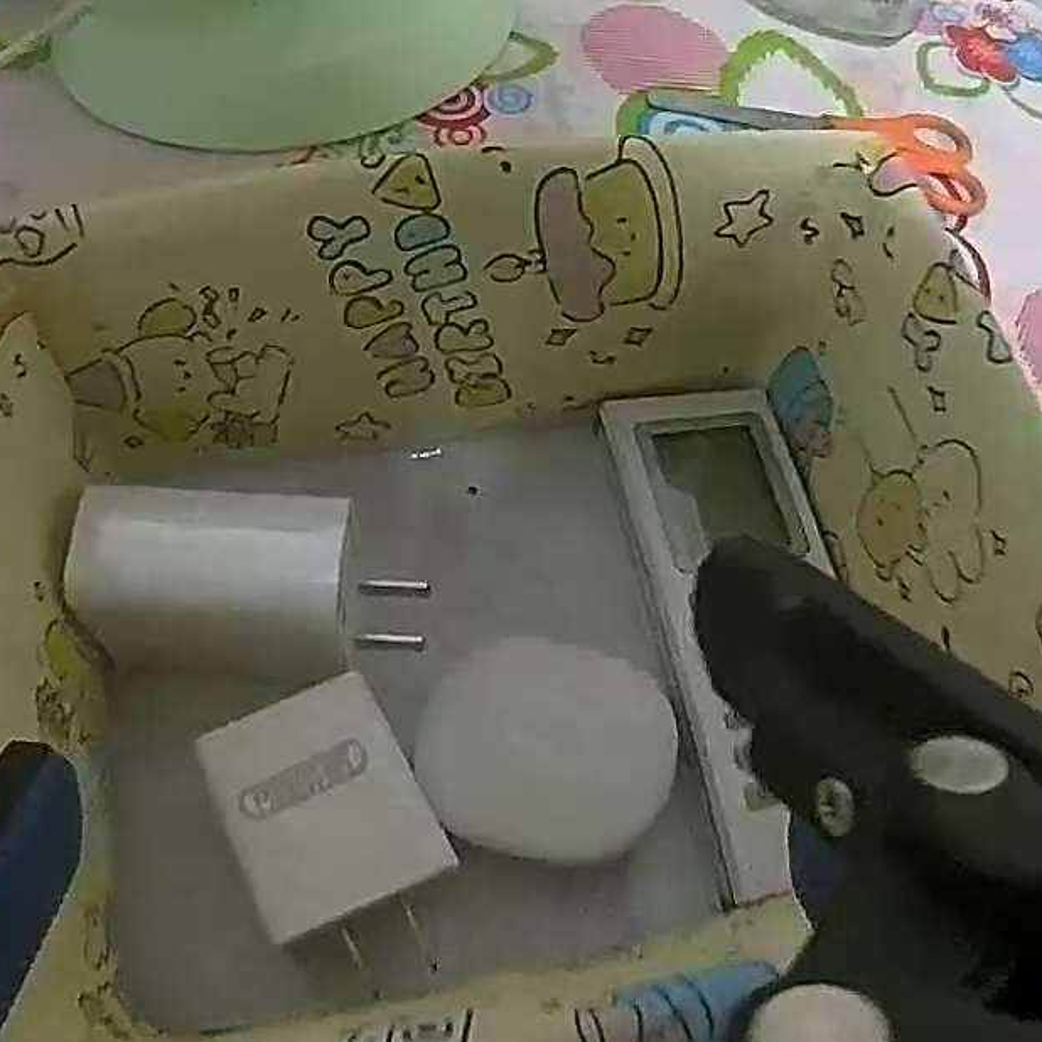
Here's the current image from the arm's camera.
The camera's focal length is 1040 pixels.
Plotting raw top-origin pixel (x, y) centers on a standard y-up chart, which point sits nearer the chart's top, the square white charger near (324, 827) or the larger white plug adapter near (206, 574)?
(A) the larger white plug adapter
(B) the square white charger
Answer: (B)
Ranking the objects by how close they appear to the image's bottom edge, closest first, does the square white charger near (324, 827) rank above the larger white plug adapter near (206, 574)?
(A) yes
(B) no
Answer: (A)
